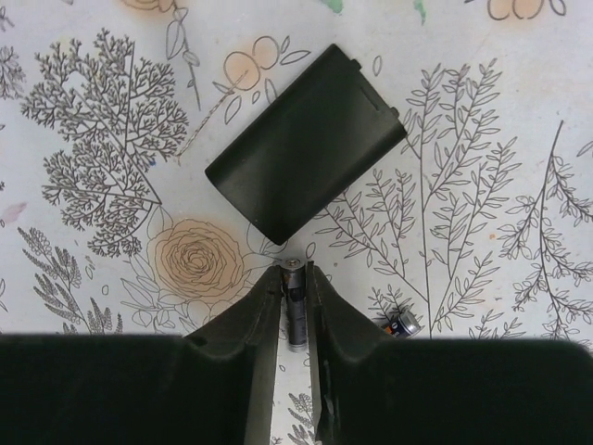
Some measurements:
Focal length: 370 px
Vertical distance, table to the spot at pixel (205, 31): 0.0 cm
